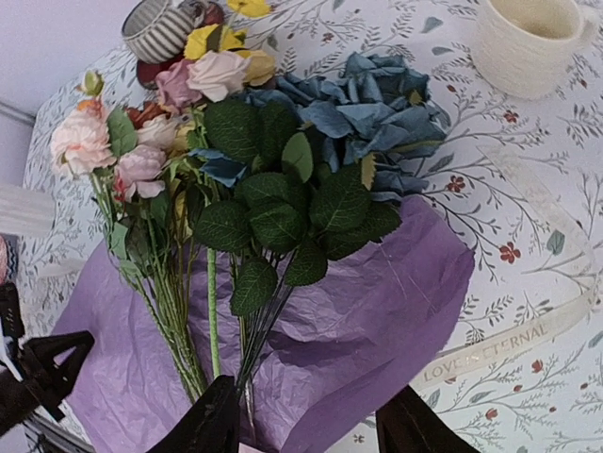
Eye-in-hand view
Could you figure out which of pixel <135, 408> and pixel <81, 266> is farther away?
pixel <81, 266>
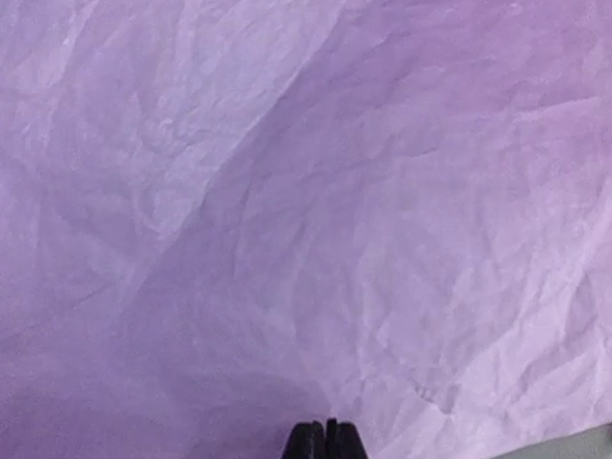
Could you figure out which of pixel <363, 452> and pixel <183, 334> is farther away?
pixel <183, 334>
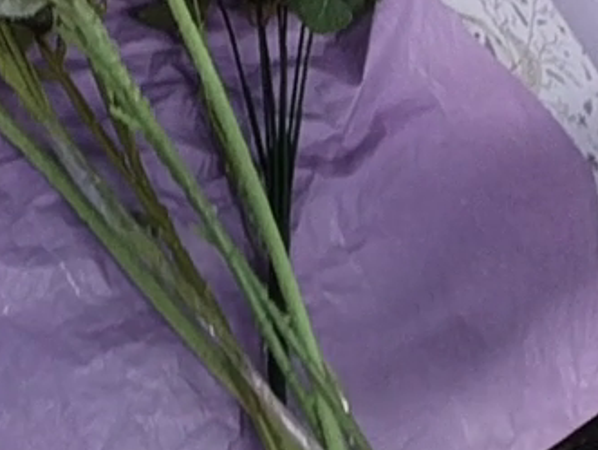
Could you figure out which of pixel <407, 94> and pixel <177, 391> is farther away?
pixel <407, 94>
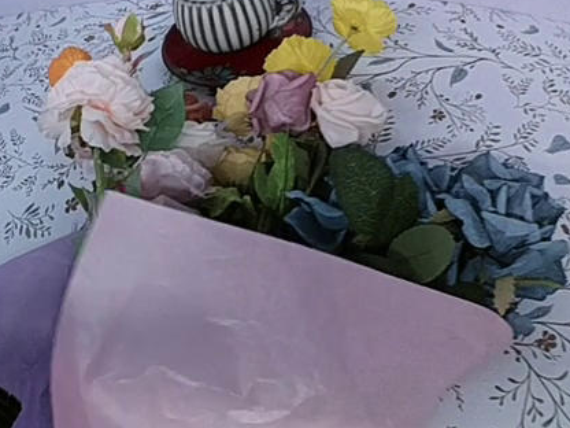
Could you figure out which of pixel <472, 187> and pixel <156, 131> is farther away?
pixel <156, 131>
